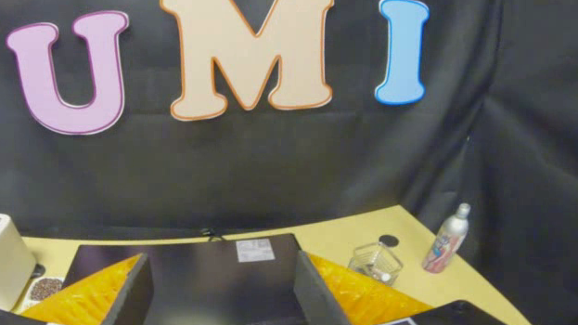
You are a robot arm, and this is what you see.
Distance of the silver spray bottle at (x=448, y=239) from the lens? 55.0 cm
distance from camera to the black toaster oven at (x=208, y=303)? 30.7 cm
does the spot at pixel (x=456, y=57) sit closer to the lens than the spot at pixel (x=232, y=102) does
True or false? false
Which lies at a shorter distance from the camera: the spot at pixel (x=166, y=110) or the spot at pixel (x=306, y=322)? the spot at pixel (x=306, y=322)
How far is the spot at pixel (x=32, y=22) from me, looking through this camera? 40.5 cm
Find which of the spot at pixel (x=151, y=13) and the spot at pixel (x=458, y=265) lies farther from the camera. the spot at pixel (x=458, y=265)
